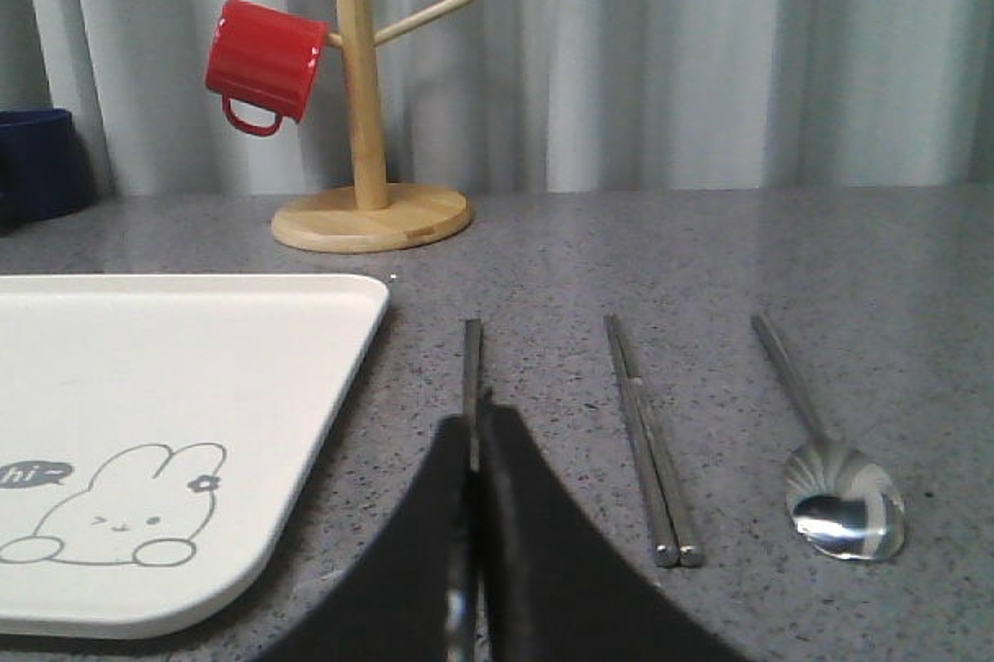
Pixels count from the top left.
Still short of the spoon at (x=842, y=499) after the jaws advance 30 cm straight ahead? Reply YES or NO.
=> NO
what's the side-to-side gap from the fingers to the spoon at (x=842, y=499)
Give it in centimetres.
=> right 12.5
